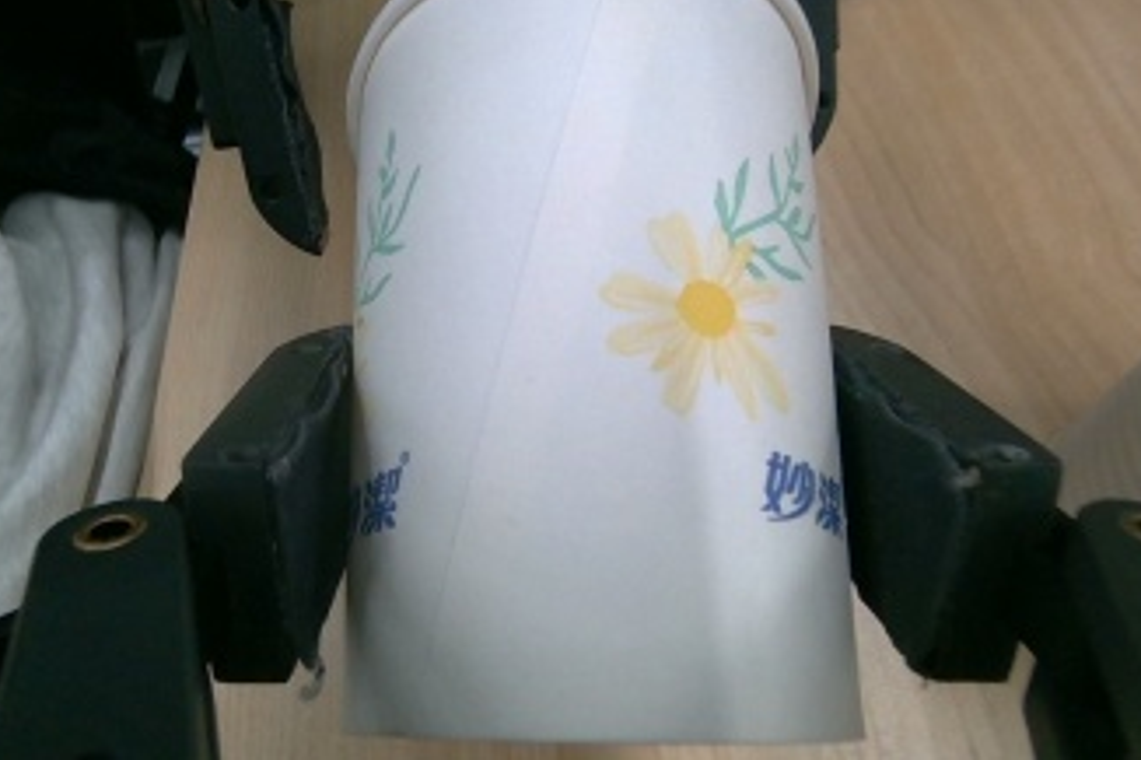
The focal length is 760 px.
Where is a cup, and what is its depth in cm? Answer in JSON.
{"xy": [600, 583], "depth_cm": 6.8}
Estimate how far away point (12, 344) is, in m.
0.231
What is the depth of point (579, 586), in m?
0.068
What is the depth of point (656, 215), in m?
0.077
